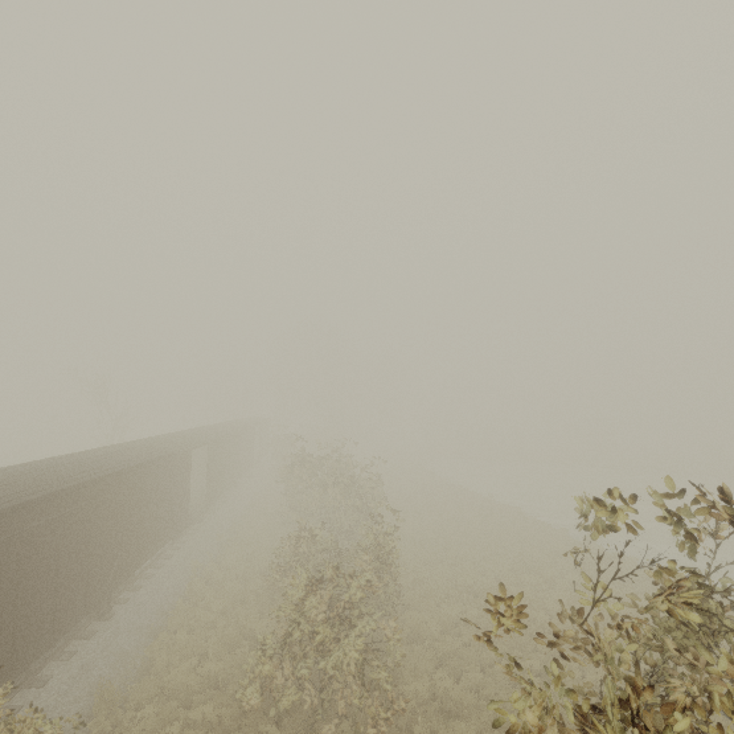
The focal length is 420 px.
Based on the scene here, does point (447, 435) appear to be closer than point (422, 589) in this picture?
No

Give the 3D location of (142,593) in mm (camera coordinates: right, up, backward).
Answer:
(-8091, -8196, -14643)

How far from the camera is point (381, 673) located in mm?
8932

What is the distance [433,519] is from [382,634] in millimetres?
14740

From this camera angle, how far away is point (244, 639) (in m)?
13.1

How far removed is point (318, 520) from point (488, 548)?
913 centimetres

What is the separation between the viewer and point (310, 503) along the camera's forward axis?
22.3 metres

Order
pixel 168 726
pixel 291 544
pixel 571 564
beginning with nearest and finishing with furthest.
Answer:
pixel 168 726, pixel 291 544, pixel 571 564

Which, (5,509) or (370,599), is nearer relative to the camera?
(5,509)

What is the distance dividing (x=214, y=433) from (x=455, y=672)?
61.7 feet

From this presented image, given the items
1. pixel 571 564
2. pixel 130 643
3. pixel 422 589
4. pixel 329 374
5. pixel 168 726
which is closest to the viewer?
pixel 168 726

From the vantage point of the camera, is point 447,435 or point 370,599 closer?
point 370,599

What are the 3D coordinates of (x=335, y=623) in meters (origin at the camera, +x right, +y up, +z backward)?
(-0.73, -5.92, -9.44)

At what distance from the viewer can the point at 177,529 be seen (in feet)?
58.3

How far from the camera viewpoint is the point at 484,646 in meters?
13.0

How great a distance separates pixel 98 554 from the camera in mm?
11467

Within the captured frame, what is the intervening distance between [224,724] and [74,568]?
208 inches

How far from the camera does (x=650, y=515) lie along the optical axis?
1306 inches
